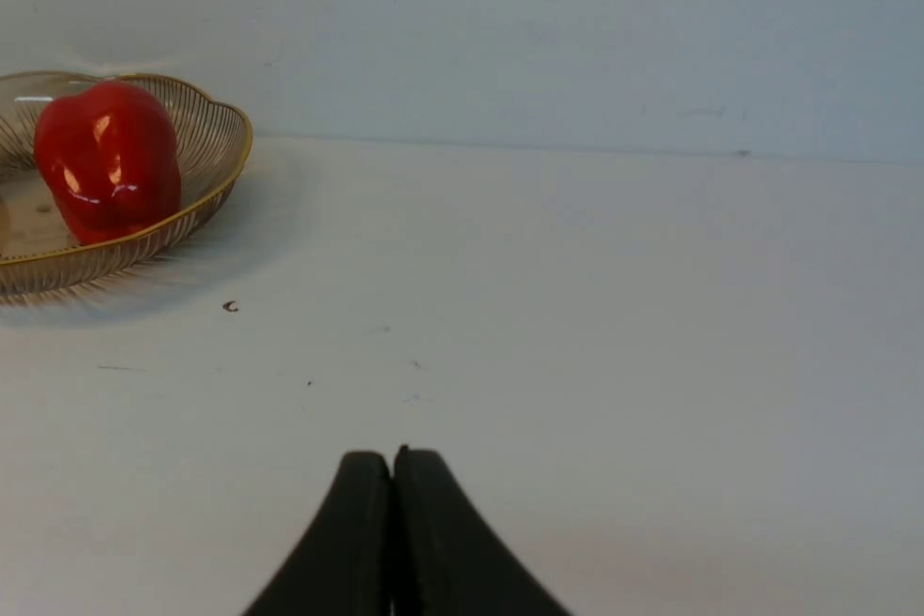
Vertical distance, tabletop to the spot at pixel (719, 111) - 3.1 cm
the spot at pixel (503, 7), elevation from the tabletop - 9.1 cm
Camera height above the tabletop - 24.3 cm
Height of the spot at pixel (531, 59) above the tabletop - 6.0 cm
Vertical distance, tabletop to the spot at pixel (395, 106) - 2.5 cm
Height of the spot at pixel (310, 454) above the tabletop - 0.0 cm
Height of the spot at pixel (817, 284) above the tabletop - 0.0 cm
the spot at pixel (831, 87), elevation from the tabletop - 4.9 cm
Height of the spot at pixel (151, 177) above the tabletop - 4.5 cm
